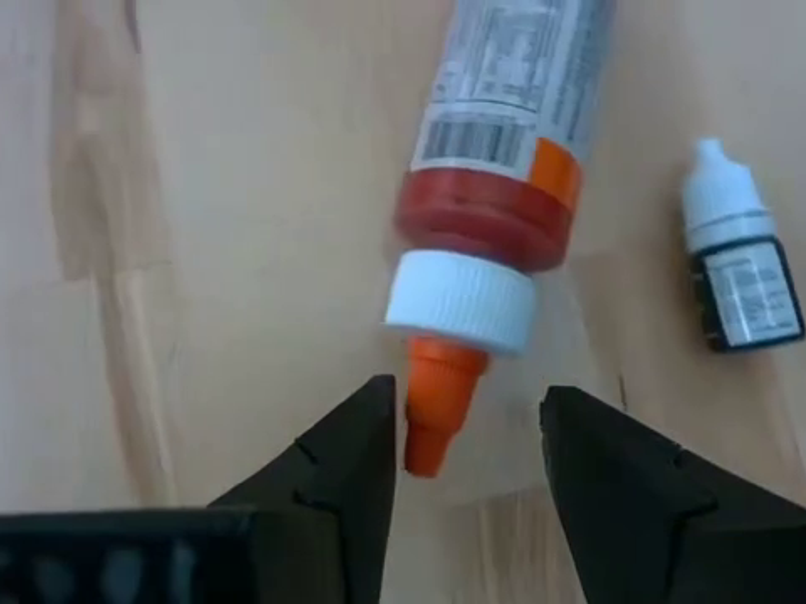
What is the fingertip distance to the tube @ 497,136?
Looks like 5.1 cm.

